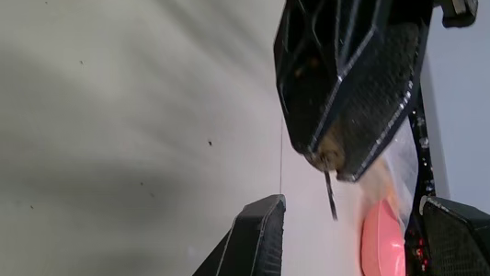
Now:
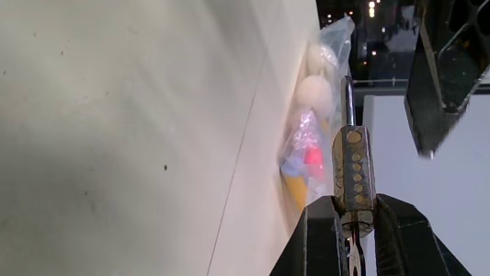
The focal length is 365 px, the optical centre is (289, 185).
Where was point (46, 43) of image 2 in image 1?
[42, 43]
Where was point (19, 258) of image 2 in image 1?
[83, 241]
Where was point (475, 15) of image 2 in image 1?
on the gripper
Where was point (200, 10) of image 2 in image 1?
out of view
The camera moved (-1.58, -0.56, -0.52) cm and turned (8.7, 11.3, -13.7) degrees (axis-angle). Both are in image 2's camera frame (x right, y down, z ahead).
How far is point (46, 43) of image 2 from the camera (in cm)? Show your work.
In image 1: (42, 43)
Lens distortion: small
With the camera's turn undone = (42, 43) rotated by (-8.7, -11.3, 13.7) degrees = (-17, 19)
Shift in x = -17 - 46 = -63 px
Pixels from centre = -17 - 289 = -306 px
Depth = (focal length * move right - pixels from centre * move ahead) / shift = (365 * (-1.58) - (-306) * (-0.52)) / (-63) = (-576.7 - 159.12) / (-63) = -735.82 / (-63) = 11.7 cm
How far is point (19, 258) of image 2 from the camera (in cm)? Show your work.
In image 1: (83, 241)
Lens distortion: small
With the camera's turn undone = (83, 241) rotated by (-8.7, -11.3, 13.7) degrees = (-49, 242)
Shift in x = -49 - 19 = -68 px
Pixels from centre = -49 - 289 = -338 px
Depth = (focal length * move right - pixels from centre * move ahead) / shift = (365 * (-1.58) - (-338) * (-0.52)) / (-68) = (-576.7 - 175.76) / (-68) = -752.46 / (-68) = 11.1 cm
